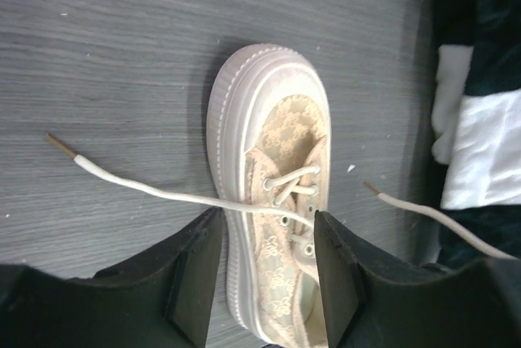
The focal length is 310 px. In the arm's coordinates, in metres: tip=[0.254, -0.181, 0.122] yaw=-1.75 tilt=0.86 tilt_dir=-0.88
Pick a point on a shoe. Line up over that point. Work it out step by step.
Shoe: pixel (268, 130)
Where the gripper would land: (183, 171)
Offset right in the picture ≈ 0.046 m
Offset up in the picture ≈ 0.030 m
Picture right, in the arm's axes = (cos(yaw), sin(yaw)) = (cos(-1.75), sin(-1.75)) = (-0.178, -0.984)
Picture up, in the arm's axes = (-sin(yaw), cos(yaw)) = (0.984, -0.178)
Move = offset right × picture right + offset up × picture up = 0.046 × (-0.178, -0.984) + 0.030 × (0.984, -0.178) = (0.021, -0.051) m
New position = tip + move = (0.254, -0.181) + (0.021, -0.051) = (0.275, -0.232) m
Distance to move = √(0.021² + (-0.051)²) = 0.055 m
Lined up before moving (within 0.02 m)? 0.055 ≥ 0.02, so no
